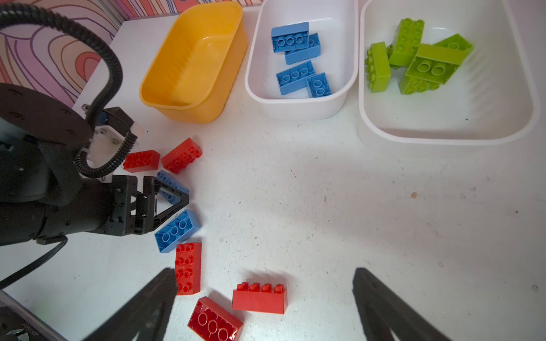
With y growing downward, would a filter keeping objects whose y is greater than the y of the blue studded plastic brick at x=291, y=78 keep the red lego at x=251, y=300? yes
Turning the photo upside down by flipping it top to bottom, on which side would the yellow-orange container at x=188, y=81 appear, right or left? left
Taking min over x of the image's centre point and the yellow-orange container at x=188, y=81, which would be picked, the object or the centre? the object
